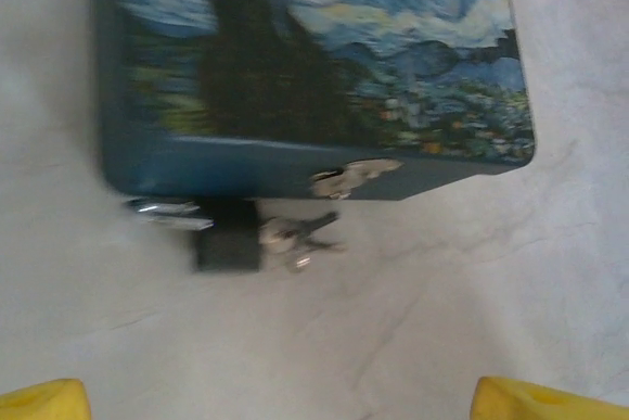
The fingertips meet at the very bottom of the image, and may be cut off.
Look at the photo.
Operator: Quick check: fingertips to the padlock seen at <225, 249>, along the approach axis, how far?
Robot: ~9 cm.
Operator: Euclidean distance, fingertips → the key seen at <299, 236>?
Robot: ~12 cm.
Operator: I need to line up with the padlock seen at <225, 249>. How far sideways?
Robot: Left 2 cm.
